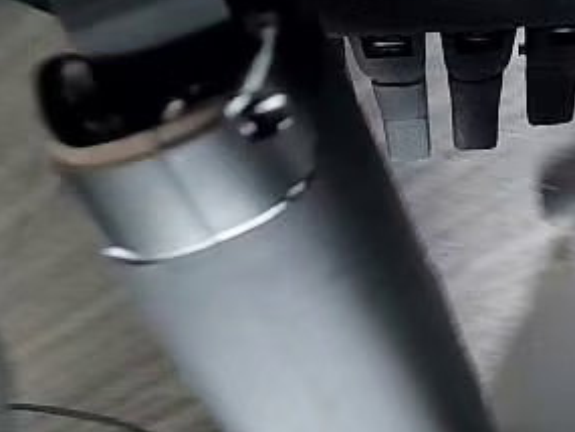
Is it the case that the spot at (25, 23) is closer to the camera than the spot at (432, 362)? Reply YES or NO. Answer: NO
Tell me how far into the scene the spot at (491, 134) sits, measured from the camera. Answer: 6.6 inches
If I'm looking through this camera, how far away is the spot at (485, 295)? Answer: 23.9 inches
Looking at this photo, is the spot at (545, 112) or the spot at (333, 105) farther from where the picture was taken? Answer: The spot at (545, 112)
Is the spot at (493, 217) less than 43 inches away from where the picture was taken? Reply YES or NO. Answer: YES
